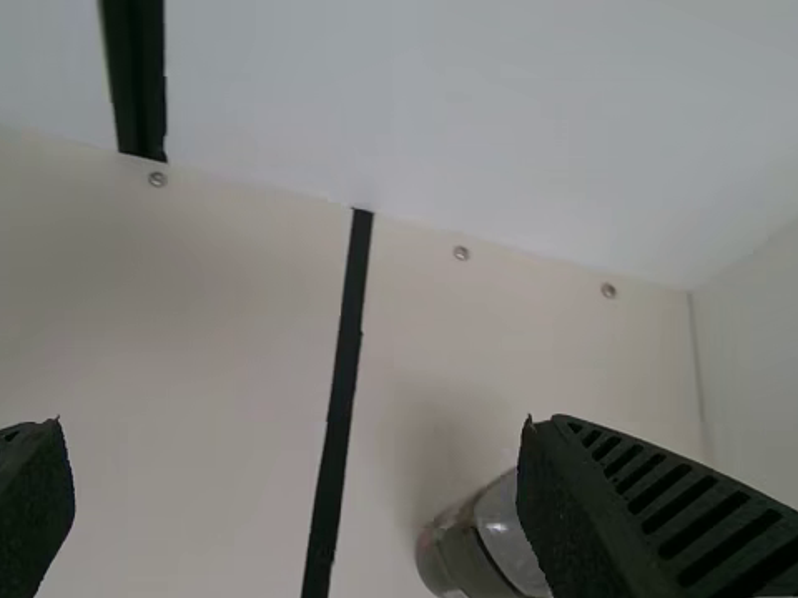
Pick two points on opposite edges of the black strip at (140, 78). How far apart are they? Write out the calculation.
Actual size ≈ 4.0 cm
Edges: (110, 79), (165, 78)
Size in pixels = sqrt((165 - 110)^2 + (79 - 78)^2) = 55 px
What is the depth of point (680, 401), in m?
0.56
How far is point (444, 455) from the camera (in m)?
0.48
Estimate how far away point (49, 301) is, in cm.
46.0
